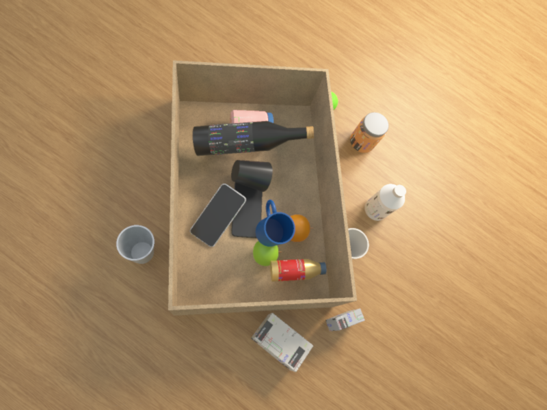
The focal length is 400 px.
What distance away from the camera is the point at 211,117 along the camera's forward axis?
115.3 centimetres

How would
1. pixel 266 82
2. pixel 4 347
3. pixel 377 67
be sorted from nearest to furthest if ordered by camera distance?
pixel 4 347
pixel 266 82
pixel 377 67

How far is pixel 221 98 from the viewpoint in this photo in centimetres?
115.1

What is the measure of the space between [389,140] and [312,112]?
253 millimetres

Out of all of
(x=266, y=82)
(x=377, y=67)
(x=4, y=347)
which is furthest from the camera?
(x=377, y=67)

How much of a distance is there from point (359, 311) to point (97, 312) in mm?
618

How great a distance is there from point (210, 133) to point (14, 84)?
0.570 meters

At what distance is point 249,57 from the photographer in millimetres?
1244

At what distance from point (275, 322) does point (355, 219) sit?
378mm

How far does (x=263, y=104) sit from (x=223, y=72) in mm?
186

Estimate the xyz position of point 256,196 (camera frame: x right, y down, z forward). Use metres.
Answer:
(-0.047, -0.023, 1.090)

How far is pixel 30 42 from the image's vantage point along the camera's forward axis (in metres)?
1.136

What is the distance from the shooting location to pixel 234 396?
93.4 cm

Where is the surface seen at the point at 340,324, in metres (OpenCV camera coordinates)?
(0.156, 0.280, 0.947)

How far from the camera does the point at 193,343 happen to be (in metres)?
0.956

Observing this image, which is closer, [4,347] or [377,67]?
[4,347]

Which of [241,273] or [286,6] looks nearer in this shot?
[241,273]

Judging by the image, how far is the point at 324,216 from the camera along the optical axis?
3.560 feet

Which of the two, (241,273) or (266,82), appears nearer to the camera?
(241,273)

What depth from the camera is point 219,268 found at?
102.0cm

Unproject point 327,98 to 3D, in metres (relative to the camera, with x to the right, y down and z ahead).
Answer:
(0.141, -0.278, 1.050)

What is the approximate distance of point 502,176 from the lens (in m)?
1.259

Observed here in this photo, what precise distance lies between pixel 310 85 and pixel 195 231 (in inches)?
20.05
